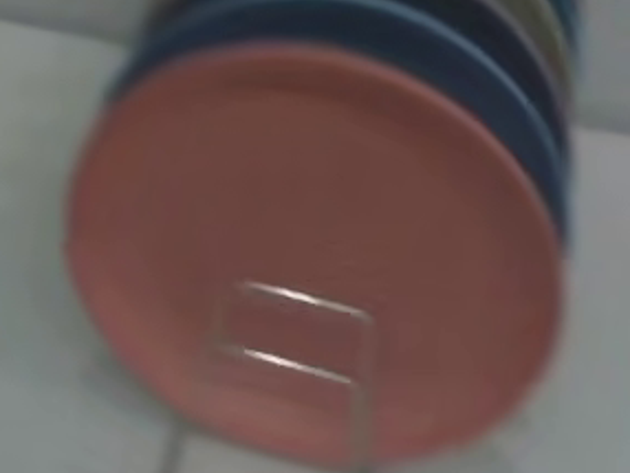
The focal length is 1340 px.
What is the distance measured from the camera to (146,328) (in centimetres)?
56.6

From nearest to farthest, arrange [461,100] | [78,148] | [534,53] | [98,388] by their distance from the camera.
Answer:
[461,100] → [534,53] → [98,388] → [78,148]

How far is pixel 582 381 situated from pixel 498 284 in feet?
0.532

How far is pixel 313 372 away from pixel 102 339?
0.117m

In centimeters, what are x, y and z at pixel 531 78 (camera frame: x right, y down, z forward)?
(7.9, -5.8, 52.0)

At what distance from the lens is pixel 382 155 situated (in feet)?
1.599

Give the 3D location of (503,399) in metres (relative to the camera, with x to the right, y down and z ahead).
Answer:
(0.073, 0.064, 0.532)

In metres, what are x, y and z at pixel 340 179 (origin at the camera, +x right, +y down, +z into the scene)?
(0.009, -0.021, 0.498)

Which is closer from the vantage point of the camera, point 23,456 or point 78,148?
point 23,456

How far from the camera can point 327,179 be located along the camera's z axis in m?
0.499

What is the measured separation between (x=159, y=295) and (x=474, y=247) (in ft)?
0.449

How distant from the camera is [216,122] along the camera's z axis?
493mm

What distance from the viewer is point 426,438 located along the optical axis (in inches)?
21.87

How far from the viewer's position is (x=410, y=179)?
0.490 meters

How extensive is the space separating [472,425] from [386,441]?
0.039 metres

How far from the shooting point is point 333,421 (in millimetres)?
569

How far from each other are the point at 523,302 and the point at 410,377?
6.5 centimetres

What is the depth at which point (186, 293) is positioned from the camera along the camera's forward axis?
556mm

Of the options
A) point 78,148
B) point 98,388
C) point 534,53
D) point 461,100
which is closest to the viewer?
point 461,100

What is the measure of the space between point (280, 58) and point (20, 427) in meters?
0.216

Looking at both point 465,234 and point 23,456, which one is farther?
point 23,456

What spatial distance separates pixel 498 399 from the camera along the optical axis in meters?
0.533

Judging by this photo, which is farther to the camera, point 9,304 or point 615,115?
point 615,115
